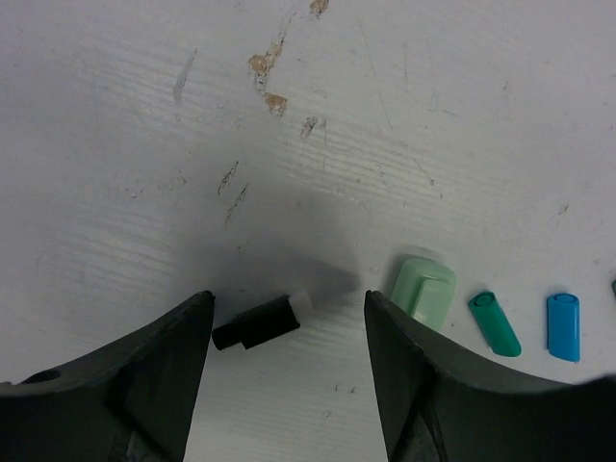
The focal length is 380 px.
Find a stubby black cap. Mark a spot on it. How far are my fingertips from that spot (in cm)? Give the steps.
Where the fingertips would meet: at (293, 296), depth ≈ 14.8 cm
Stubby black cap: at (255, 323), depth ≈ 14.6 cm
Ahead = object depth - fingertip depth = 14.6 - 14.8 = -0.2 cm
Right of the fingertips ≈ -1.4 cm
Down from the fingertips ≈ 1.0 cm
Total distance = √(ahead² + right² + down²) = √((-0.2)² + (-1.4)² + 1.0²) = 1.7 cm
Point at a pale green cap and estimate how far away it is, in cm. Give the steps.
Location: (423, 291)
Edges: (396, 279), (451, 302)
Span in pixels = √((451 - 396)² + (302 - 279)²) = 60 px
Real span ≈ 2.4 cm
Depth = focal length · real span / span in pixels = 380 · 2.4 / 60 = 15.2 cm
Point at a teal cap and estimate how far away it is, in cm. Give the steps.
Location: (494, 322)
Edges: (477, 295), (510, 356)
Span in pixels = √((510 - 477)² + (356 - 295)²) = 69 px
Real span ≈ 3.3 cm
Depth = focal length · real span / span in pixels = 380 · 3.3 / 69 = 18.2 cm
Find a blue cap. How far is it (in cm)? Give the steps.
Location: (563, 326)
Edges: (562, 292), (564, 360)
Span in pixels = √((564 - 562)² + (360 - 292)²) = 68 px
Real span ≈ 3.3 cm
Depth = focal length · real span / span in pixels = 380 · 3.3 / 68 = 18.4 cm
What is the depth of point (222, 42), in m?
0.129
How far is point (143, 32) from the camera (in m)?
0.125
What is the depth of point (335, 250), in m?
0.154
